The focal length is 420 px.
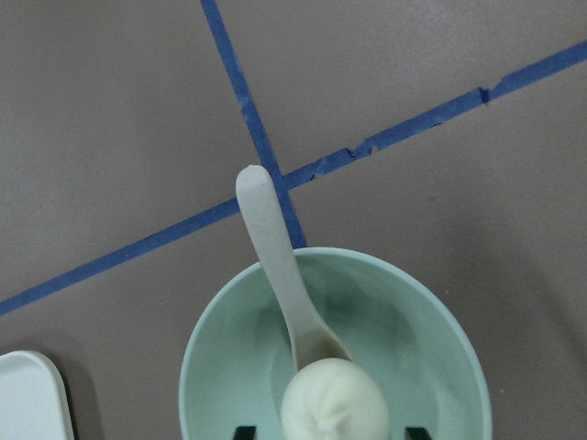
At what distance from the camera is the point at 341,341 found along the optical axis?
0.727 ft

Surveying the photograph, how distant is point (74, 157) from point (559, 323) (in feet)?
1.051

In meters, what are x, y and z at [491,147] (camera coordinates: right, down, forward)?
(0.105, -0.038, 0.227)

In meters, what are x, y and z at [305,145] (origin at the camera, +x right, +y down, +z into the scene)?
(0.007, -0.045, 0.257)

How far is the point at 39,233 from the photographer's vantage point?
0.308 meters

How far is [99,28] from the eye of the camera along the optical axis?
12.37 inches

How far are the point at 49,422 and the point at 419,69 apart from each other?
1.073 ft

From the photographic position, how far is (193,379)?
203 mm

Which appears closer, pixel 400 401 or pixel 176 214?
pixel 400 401

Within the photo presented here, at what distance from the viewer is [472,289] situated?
0.222m

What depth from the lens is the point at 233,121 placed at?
273 millimetres

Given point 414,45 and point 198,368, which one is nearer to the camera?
point 198,368

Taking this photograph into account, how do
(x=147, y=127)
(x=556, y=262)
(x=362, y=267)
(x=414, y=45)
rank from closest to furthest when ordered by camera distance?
(x=362, y=267)
(x=556, y=262)
(x=414, y=45)
(x=147, y=127)

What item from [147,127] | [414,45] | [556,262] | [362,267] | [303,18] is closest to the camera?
[362,267]

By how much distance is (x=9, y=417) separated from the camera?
293 millimetres

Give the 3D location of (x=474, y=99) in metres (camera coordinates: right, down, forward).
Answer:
(0.099, -0.065, 0.232)

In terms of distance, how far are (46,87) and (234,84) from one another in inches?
6.21

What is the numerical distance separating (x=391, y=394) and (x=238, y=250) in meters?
0.118

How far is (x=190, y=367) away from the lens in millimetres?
202

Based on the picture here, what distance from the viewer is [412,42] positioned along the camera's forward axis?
0.806ft

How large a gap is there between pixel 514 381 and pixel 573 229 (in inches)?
3.22

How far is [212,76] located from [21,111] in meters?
0.163

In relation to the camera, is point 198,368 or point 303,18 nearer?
point 198,368
